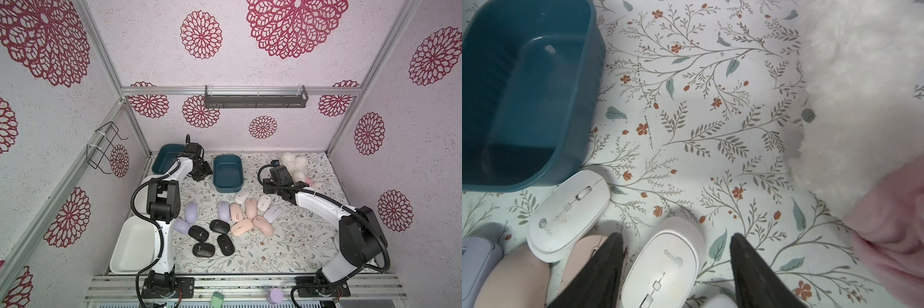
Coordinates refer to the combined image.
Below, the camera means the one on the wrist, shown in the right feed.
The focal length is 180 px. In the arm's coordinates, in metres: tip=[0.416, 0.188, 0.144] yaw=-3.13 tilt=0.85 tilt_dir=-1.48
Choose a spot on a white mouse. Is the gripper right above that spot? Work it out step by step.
White mouse: at (663, 266)
Where the gripper would land: (686, 233)
Gap right in the image: about -0.022 m
Gap up in the image: about -0.028 m
Image right, in the arm's axes = (cos(yaw), sin(yaw)) = (cos(-3.13), sin(-3.13)) = (-1.000, -0.012)
Image up, in the arm's axes = (-sin(yaw), cos(yaw)) = (0.012, -1.000)
Move = gap right * image right + gap up * image up = -0.022 * (-1.000, -0.012) + (-0.028) * (0.012, -1.000) = (0.022, 0.028) m
Target = tip + move = (0.416, 0.188) + (0.022, 0.028) = (0.438, 0.216) m
Length of the move = sqrt(0.022^2 + 0.028^2) = 0.036 m
Lined up (within 0.02 m)? 0.036 >= 0.02, so no
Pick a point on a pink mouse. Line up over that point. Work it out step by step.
Pink mouse: at (586, 249)
Where the gripper would land: (686, 233)
Gap right in the image: about -0.103 m
Gap up in the image: about -0.016 m
Image right, in the arm's axes = (cos(yaw), sin(yaw)) = (cos(-3.13), sin(-3.13)) = (-1.000, -0.012)
Image up, in the arm's axes = (-sin(yaw), cos(yaw)) = (0.012, -1.000)
Move = gap right * image right + gap up * image up = -0.103 * (-1.000, -0.012) + (-0.016) * (0.012, -1.000) = (0.103, 0.017) m
Target = tip + move = (0.416, 0.188) + (0.103, 0.017) = (0.519, 0.205) m
Length of the move = sqrt(0.103^2 + 0.017^2) = 0.104 m
Lined up already (within 0.02 m)? 0.104 >= 0.02, so no
